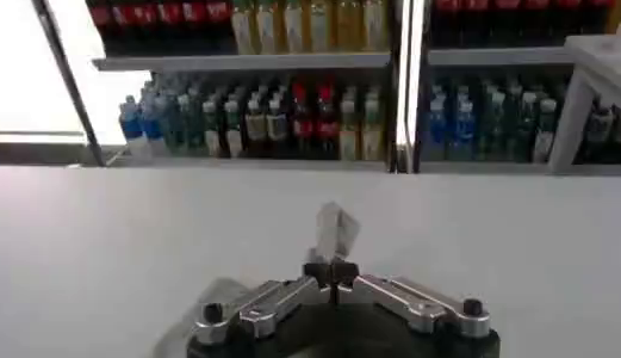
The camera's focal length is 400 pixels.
Question: Is the surface at (x=142, y=307) nearer to the camera than the surface at (x=244, y=232), or the other way round?
Answer: surface at (x=142, y=307)

Question: checking depth order, the surface at (x=187, y=181) or the surface at (x=358, y=156) nearer the camera?
Answer: surface at (x=187, y=181)

Question: Could you check if the surface at (x=32, y=152) is closer to the camera than 5.3 m? Write 1 for yes and 0 for no.
Answer: 1

Question: In terms of depth, which comes first from the camera: the surface at (x=112, y=35) or the surface at (x=264, y=211)?
Answer: surface at (x=264, y=211)

Question: How far from the surface at (x=112, y=35) is the surface at (x=358, y=156) (meters)?
Answer: 0.815

Question: distance between the surface at (x=187, y=181) and the surface at (x=264, y=211) (meters)?
Answer: 0.105

